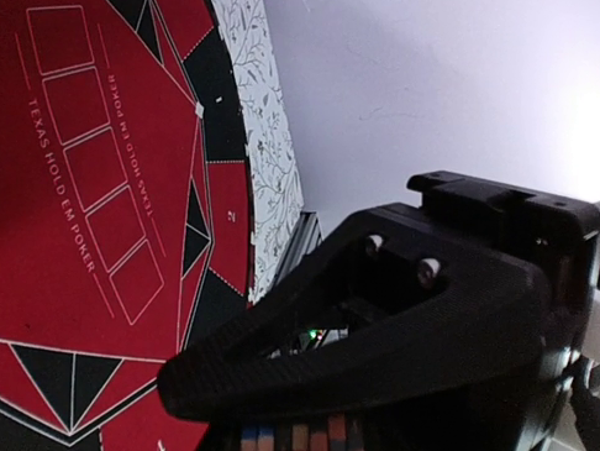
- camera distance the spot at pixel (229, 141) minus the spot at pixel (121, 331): 18 centimeters
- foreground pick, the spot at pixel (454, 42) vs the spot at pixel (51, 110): the spot at pixel (51, 110)
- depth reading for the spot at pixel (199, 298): 32 centimeters
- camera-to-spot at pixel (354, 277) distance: 12 centimeters
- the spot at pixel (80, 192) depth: 20 centimeters
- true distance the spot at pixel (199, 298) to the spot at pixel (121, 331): 10 centimeters
